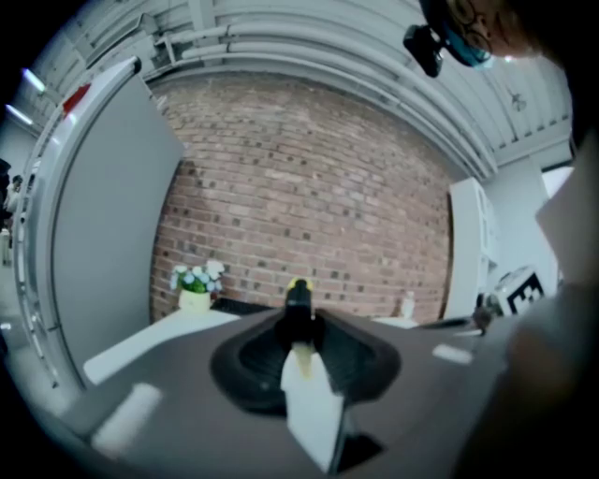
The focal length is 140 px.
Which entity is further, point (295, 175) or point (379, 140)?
point (379, 140)

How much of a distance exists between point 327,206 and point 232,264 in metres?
0.558

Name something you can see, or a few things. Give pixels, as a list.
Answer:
- knife (299, 297)

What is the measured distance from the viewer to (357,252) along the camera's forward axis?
0.737 metres

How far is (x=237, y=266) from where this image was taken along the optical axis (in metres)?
0.632

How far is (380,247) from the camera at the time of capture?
0.765 metres

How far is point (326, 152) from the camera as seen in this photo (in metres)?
0.755

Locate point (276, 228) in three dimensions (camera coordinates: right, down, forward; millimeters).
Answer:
(-114, -54, 676)

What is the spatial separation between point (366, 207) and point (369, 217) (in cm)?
6.3

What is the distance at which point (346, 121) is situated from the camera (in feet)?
2.655

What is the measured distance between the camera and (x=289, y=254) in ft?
2.221

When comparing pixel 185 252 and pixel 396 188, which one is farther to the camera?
pixel 396 188

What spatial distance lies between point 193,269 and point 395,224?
108.2 centimetres

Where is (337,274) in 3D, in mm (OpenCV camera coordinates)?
(193, 181, 709)

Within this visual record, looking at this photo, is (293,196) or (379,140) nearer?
(293,196)

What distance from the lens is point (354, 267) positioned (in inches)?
28.65

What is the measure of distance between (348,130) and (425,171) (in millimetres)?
779

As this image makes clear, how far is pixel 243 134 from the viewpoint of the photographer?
2.233 ft
